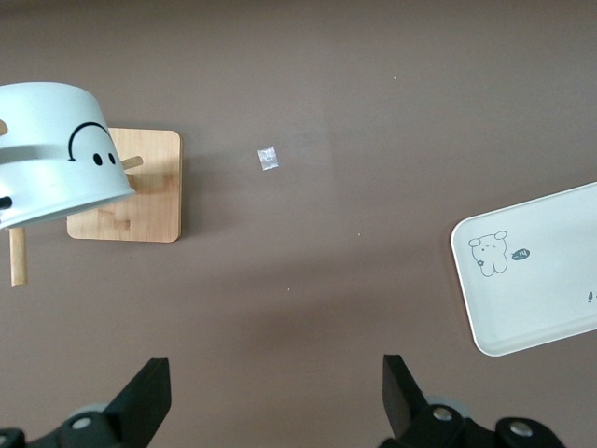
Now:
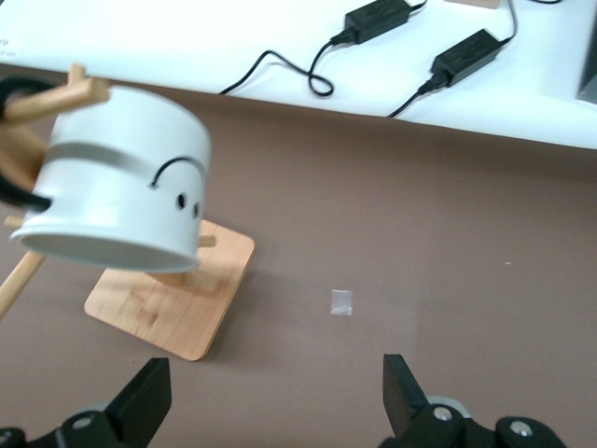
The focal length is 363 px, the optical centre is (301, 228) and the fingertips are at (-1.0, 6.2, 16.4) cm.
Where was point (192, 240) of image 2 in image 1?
[122, 179]
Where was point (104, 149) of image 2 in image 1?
[20, 150]
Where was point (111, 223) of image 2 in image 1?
[61, 198]
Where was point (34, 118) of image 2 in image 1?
out of view
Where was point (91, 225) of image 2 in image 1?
[48, 205]
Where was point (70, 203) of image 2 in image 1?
[23, 196]
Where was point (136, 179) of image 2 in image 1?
[57, 161]
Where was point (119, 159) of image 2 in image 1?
[36, 151]
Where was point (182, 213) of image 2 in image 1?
[103, 166]
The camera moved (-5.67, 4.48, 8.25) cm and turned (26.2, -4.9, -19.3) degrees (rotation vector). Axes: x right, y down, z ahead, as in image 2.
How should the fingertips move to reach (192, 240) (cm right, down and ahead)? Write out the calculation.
In image 1: (122, 179)
Lens distortion: small
With the camera's turn undone = (122, 179) rotated by (-26.2, 4.9, 19.3) degrees = (155, 293)
Parallax in y = 293 - 240 = 53 px
Pixels from centre = 293 - 228 = 65 px
Depth = (focal length * move down - pixels from centre * move ahead) / parallax = (363 * 4.48 - 65 * 8.25) / 53 = (1626.24 - 536.25) / 53 = 1089.99 / 53 = 20.6 cm
Right of the camera = (x - centre x) * depth / focal length = (192 - 301) * 20.6 / 363 = -6.2 cm
Down from the camera = (y - centre y) * depth / focal length = (240 - 228) * 20.6 / 363 = 0.7 cm
Offset = (right, down, depth) - fingertips = (-6.2, 0.7, 20.6) - (-1.0, 6.2, 16.4) = (-5.2, -5.5, 4.2) cm
Between the fingers? no
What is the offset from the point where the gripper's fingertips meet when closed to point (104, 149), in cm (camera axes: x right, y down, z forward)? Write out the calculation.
In image 1: (20, 150)
Lens distortion: small
With the camera's turn undone = (20, 150) rotated by (-26.2, 4.9, 19.3) degrees = (87, 239)
Parallax in y = 239 - 149 = 90 px
Pixels from centre = 239 - 228 = 11 px
Depth = (focal length * move down - pixels from centre * move ahead) / parallax = (363 * 4.48 - 11 * 8.25) / 90 = (1626.24 - 90.75) / 90 = 1535.49 / 90 = 17.1 cm
Right of the camera = (x - centre x) * depth / focal length = (104 - 301) * 17.1 / 363 = -9.3 cm
Down from the camera = (y - centre y) * depth / focal length = (149 - 228) * 17.1 / 363 = -3.7 cm
Offset = (right, down, depth) - fingertips = (-9.3, -3.7, 17.1) - (-1.0, 6.2, 16.4) = (-8.3, -9.9, 0.7) cm
Between the fingers? no
